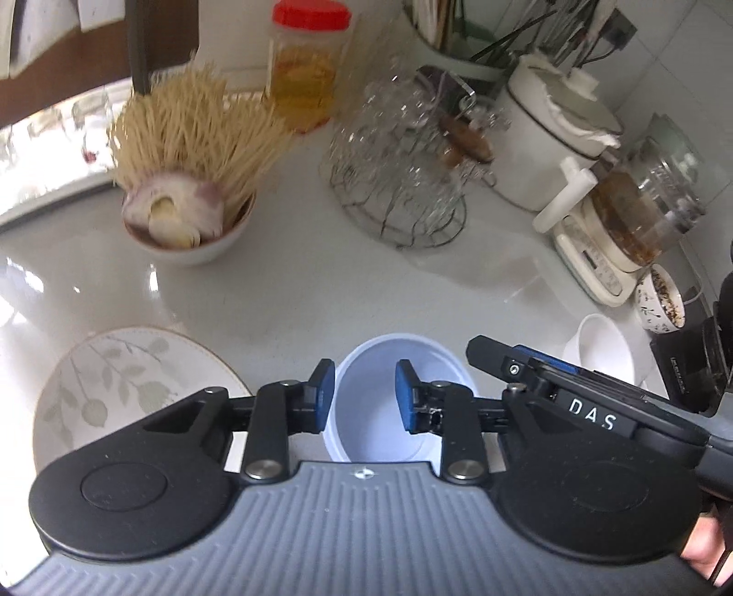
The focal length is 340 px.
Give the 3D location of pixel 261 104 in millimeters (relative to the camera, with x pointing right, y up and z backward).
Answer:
(-93, 165, -267)

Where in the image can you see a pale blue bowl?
(390, 367)

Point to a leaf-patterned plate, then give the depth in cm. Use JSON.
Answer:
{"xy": [115, 381], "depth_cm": 19.3}

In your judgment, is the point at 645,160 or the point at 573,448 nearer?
the point at 573,448

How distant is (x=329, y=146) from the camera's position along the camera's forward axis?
15.94 inches

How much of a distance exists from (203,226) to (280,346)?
116mm

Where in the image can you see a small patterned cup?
(660, 298)

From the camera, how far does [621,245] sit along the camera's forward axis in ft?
1.288

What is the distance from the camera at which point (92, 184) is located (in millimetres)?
275

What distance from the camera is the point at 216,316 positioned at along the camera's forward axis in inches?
10.67

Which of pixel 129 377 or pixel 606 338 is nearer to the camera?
pixel 129 377

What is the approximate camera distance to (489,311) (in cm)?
35.1

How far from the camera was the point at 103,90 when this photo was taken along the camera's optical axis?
0.242m

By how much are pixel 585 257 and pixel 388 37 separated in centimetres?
39.8

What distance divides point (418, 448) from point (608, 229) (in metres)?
0.403

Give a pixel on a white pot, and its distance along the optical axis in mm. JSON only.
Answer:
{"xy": [550, 147], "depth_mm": 355}

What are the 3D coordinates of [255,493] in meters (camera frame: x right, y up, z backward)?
(-0.020, -0.037, -0.052)

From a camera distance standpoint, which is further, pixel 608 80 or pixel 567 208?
pixel 608 80

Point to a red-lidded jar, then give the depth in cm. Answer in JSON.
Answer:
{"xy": [303, 69], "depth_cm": 33.8}

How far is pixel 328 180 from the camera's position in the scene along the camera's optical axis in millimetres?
374

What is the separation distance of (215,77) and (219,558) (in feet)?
1.065

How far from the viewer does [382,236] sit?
0.354m
